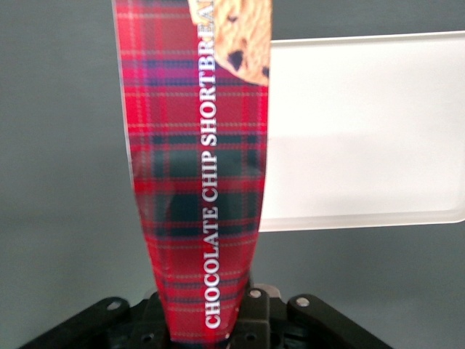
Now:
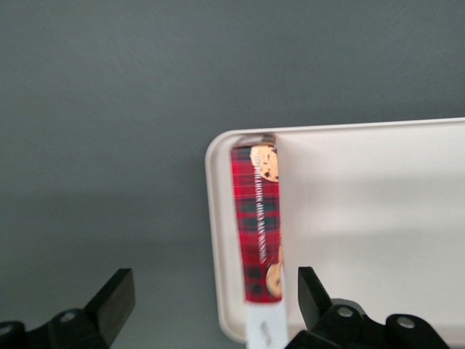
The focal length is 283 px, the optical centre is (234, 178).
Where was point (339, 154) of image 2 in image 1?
[332, 64]
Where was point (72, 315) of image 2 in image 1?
on the gripper
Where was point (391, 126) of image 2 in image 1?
[370, 42]
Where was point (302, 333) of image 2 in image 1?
on the gripper
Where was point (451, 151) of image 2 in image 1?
[411, 61]
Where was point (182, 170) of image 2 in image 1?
hidden
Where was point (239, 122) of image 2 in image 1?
hidden
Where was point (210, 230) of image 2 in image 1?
hidden
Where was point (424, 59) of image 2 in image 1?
out of view
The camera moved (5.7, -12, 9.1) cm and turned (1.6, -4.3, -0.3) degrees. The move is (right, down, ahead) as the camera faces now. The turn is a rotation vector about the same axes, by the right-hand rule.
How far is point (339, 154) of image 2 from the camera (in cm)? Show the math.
Match in image 1: (332, 64)
Lens distortion: small
Corrected for the turn = (332, 64) rotated by (-1.6, 4.3, 0.3) degrees = (356, 70)
Parallax in y = 70 − 154 = -84 px
Pixels from centre = 70 − 178 = -108 px
Depth = (focal length × move down − pixels from centre × move ahead) ÷ parallax = (283 × (-12) − (-108) × 9.1) ÷ (-84) = (-3396 − (-982.8)) ÷ (-84) = -2413.2 ÷ (-84) = 28.7 cm
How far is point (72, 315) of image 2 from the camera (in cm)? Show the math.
Match in image 1: it moves with the camera, so can't triangulate
Estimated depth ≈ 10.5 cm
